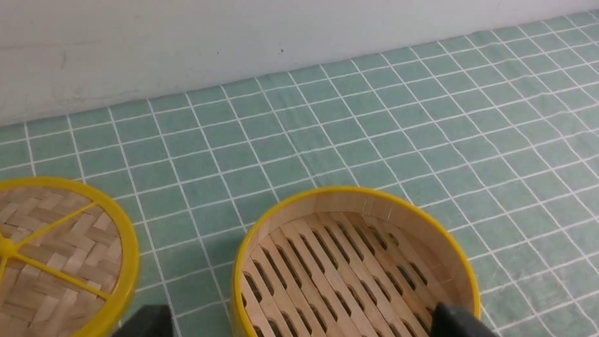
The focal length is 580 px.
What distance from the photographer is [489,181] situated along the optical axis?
72.4 cm

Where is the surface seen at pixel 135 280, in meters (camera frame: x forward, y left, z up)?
(0.542, 0.154, -0.105)

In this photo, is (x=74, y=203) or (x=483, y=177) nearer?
(x=74, y=203)

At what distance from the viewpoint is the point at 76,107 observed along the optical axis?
71.3 cm

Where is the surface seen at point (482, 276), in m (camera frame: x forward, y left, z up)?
(0.624, -0.194, -0.115)

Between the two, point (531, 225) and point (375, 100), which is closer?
point (531, 225)

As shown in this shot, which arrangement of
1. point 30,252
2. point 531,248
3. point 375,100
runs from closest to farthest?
point 30,252, point 531,248, point 375,100

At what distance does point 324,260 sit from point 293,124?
0.757ft

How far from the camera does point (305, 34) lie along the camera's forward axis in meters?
0.787

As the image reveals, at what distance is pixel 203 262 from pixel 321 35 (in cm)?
36.9

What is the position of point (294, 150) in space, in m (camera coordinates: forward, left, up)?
(0.718, 0.006, 0.023)

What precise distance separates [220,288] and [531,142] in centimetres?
46.2

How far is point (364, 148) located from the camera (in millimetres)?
736

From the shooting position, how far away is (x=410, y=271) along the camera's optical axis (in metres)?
0.578

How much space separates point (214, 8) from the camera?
68.9 centimetres

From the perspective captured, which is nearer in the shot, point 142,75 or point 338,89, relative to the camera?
point 142,75

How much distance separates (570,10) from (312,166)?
0.598 m

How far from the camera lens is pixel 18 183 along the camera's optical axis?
1.945 ft

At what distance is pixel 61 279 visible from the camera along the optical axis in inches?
20.59

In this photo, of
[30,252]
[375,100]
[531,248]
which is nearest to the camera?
[30,252]

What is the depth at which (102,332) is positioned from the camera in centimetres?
50.2

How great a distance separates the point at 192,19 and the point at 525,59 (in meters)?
0.521

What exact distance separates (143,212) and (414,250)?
28.7 centimetres
